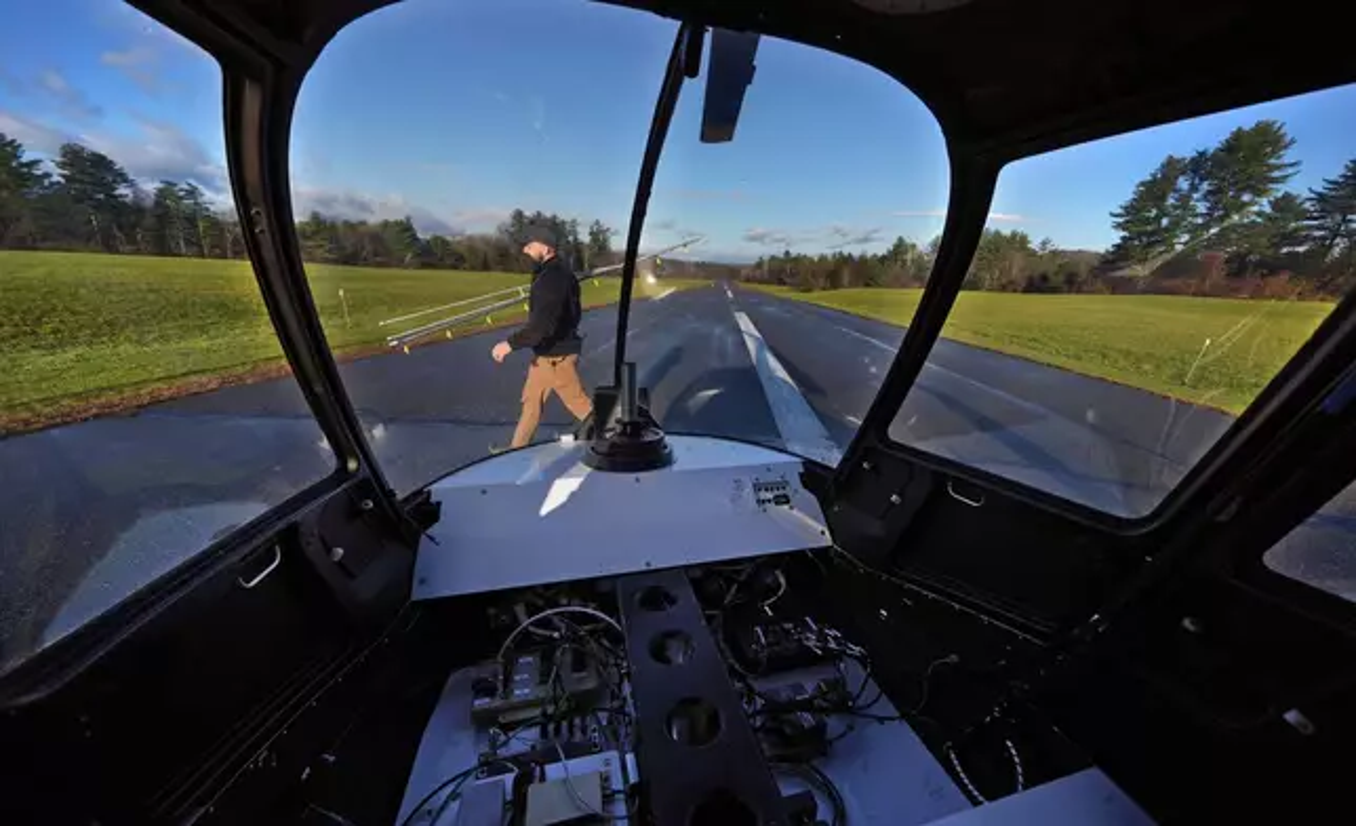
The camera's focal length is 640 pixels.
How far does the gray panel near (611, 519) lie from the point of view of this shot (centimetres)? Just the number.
123.4
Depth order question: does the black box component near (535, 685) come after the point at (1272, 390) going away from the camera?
yes
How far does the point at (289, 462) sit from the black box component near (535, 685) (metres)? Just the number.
0.544
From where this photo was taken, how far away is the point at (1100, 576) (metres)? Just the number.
0.964
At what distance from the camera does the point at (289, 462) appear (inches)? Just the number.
40.0
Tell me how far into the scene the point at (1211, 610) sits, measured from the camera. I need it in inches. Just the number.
32.0
